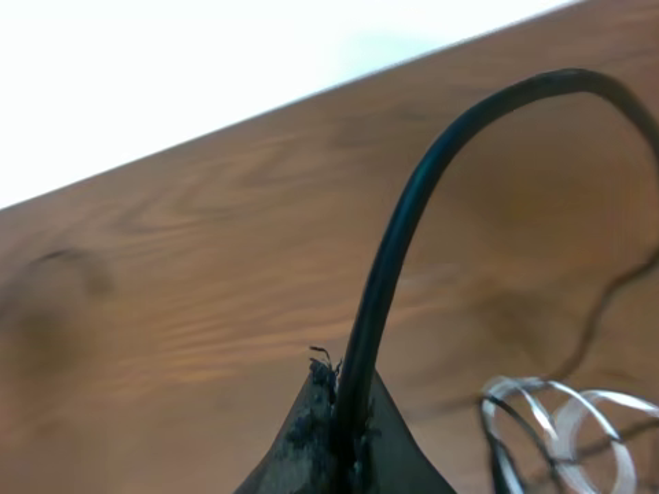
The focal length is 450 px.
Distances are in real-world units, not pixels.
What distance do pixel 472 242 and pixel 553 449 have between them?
22.7cm

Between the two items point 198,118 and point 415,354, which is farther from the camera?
point 198,118

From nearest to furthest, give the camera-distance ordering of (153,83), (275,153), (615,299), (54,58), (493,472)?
1. (493,472)
2. (615,299)
3. (54,58)
4. (153,83)
5. (275,153)

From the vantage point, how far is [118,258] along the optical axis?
623 mm

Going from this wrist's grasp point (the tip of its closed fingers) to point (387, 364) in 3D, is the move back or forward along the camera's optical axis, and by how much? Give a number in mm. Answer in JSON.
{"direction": "forward", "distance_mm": 396}

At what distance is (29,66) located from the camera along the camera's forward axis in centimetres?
50.0

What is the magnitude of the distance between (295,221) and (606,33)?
475 mm

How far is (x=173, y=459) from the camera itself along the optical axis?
1.668ft

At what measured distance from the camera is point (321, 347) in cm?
51.5

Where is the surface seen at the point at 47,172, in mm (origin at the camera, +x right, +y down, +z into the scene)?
(-418, -111, 659)

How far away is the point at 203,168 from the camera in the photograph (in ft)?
2.115

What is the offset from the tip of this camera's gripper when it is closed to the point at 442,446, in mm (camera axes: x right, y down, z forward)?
(115, 169, 356)

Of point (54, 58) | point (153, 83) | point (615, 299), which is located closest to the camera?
point (615, 299)

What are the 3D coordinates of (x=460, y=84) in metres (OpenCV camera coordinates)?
(0.177, -0.219, 0.596)

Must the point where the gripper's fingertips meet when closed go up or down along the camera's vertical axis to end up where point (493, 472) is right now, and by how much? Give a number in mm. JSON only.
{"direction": "down", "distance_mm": 187}

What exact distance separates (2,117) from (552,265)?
0.683 m

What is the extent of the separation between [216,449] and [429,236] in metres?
0.345

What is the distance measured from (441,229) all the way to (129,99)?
1.409 ft

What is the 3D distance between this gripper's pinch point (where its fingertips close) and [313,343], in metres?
0.431

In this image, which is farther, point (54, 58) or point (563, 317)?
point (54, 58)

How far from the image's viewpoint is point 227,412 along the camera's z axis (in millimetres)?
513

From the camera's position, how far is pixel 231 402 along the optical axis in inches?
20.33

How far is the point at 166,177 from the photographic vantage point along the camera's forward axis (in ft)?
2.144

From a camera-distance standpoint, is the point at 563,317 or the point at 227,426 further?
the point at 227,426

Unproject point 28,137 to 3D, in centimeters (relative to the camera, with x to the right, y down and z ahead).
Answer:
(-40.1, -14.6, 59.2)

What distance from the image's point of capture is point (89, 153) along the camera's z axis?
25.39 inches

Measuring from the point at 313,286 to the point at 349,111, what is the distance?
0.831 ft
